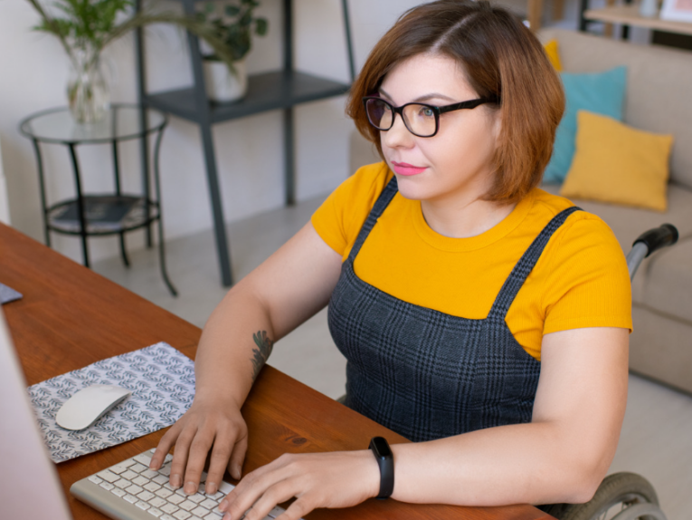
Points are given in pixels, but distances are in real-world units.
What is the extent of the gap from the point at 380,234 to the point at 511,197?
21 cm

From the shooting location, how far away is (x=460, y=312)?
1.08 m

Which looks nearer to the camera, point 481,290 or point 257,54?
point 481,290

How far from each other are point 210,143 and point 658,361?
165 centimetres

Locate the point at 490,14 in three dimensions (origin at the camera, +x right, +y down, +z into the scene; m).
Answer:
(0.19, -0.32, 1.06)

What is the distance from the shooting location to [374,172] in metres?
1.28

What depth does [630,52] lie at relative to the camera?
9.49 ft

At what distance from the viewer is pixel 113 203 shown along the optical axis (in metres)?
2.83

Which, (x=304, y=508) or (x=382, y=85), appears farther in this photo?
(x=382, y=85)

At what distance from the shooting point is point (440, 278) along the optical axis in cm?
112

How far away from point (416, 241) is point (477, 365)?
0.69 ft

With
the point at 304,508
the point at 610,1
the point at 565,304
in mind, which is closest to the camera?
the point at 304,508

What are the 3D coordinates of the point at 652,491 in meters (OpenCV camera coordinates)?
(0.45, 0.34, 1.19)

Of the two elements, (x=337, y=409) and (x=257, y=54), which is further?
(x=257, y=54)

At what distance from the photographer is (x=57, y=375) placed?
1065 mm

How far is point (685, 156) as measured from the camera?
8.90ft

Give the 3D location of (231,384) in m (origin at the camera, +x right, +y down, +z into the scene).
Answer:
(-0.15, 0.16, 1.02)

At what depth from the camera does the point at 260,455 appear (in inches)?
36.5

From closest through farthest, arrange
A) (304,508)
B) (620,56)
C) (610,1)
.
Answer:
1. (304,508)
2. (620,56)
3. (610,1)

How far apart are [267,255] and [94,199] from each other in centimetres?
73

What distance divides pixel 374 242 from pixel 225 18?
91.9 inches

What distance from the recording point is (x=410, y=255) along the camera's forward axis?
1157mm

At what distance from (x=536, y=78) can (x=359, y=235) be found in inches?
13.9
